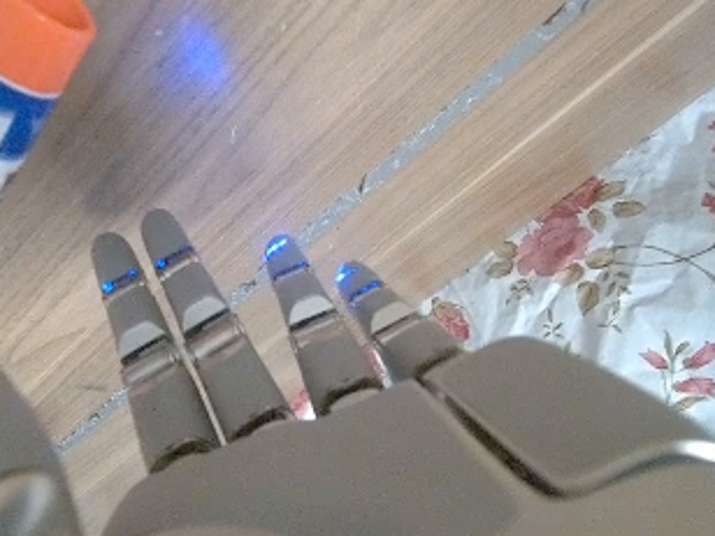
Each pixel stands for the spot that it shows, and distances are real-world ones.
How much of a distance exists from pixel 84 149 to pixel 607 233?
439 millimetres

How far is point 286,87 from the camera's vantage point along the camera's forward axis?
0.199 meters

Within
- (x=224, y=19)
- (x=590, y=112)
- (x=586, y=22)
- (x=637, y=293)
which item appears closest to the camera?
(x=224, y=19)

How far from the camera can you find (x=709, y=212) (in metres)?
0.465

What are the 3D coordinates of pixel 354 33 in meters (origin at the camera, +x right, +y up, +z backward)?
(-0.004, 0.079, -0.200)

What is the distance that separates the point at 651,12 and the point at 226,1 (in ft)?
0.860

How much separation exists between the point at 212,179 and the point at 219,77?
4.7 cm

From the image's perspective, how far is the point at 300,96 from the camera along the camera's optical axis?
208mm

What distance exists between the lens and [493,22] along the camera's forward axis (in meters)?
0.247

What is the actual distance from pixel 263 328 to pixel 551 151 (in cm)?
23.4

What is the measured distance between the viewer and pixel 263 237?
27.0cm

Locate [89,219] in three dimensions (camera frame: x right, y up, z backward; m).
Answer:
(-0.104, 0.018, -0.186)

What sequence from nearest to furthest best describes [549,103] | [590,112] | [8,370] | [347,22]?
[347,22], [8,370], [549,103], [590,112]

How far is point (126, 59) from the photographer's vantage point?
5.88 inches

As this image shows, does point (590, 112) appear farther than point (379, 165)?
Yes

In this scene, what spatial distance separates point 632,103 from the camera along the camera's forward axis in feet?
1.393

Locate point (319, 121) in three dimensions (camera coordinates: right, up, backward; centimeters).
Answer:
(-1.9, 5.7, -22.7)

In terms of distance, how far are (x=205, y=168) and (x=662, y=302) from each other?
0.386 m

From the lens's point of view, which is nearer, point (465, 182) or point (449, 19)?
point (449, 19)

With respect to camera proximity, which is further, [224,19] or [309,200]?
[309,200]

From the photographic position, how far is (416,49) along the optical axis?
0.753ft

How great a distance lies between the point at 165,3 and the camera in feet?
0.475

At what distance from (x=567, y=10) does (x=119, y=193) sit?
21.9 centimetres
